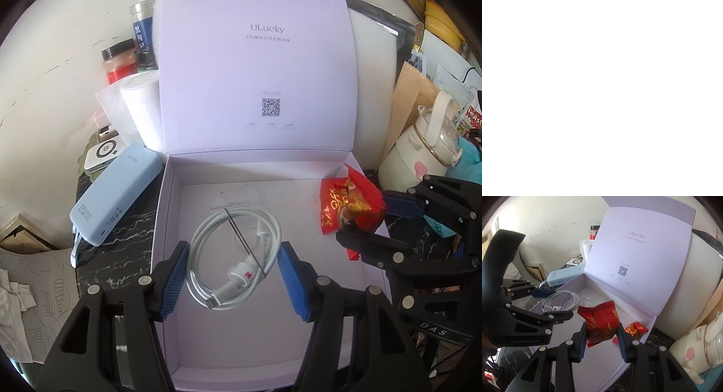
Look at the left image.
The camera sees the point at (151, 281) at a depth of 72 mm.
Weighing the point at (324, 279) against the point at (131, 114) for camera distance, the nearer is the point at (324, 279).
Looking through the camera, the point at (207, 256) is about 186 mm away.
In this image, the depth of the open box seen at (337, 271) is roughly 173 mm.
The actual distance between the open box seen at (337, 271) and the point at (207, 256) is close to 147 mm.
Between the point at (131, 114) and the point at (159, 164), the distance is 78 mm.
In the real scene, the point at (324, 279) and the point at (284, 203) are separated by 149 mm, point to point.
